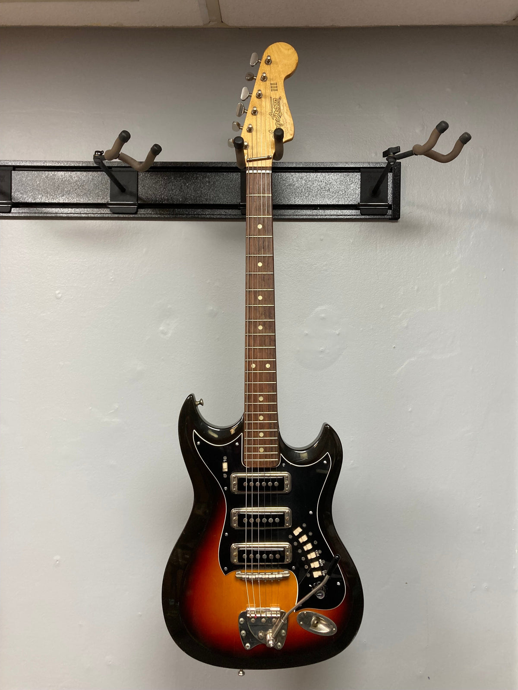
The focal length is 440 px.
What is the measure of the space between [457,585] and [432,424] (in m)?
0.40

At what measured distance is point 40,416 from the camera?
1.09m

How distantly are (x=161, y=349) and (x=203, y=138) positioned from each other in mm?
541

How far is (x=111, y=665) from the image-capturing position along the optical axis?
41.9 inches

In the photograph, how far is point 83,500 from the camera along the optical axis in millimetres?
1082

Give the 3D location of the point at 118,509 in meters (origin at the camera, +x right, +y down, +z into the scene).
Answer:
(-0.35, 0.41, 1.08)

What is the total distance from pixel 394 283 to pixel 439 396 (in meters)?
0.30

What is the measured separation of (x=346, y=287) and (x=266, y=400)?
382mm

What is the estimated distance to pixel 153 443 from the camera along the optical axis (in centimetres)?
108

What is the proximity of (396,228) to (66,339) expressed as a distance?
0.87 m

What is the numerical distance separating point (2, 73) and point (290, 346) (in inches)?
39.3

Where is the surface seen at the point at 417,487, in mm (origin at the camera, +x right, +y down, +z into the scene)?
(396, 356, 1087)

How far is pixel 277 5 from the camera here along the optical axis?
1012mm

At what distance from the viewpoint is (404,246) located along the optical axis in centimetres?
109

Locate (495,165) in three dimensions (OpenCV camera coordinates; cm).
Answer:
(60, -45, 110)

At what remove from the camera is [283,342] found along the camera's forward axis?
1.09 m

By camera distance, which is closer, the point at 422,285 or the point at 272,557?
the point at 272,557

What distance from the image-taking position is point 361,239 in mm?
1090

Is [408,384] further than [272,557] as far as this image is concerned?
Yes

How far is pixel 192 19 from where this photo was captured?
1056 millimetres
